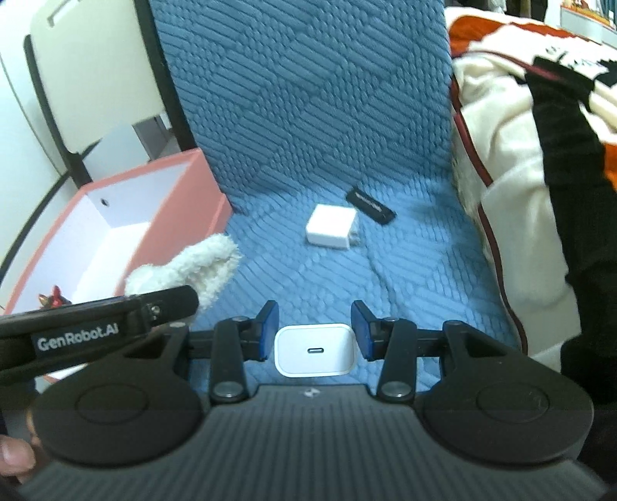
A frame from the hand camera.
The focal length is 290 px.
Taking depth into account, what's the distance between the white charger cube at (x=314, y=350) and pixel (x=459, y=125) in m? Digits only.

0.275

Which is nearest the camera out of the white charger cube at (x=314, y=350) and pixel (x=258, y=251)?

white charger cube at (x=314, y=350)

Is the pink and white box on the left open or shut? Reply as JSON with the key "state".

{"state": "open"}

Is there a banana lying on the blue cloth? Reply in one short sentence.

No, there is no banana on the blue cloth.

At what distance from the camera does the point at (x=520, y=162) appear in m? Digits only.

0.205

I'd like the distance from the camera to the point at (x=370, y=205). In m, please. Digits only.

0.388

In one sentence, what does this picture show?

A black gripper with blue fingertips holds a small white object over a textured blue cloth, with an open box on the left and patterned fabric on the right.

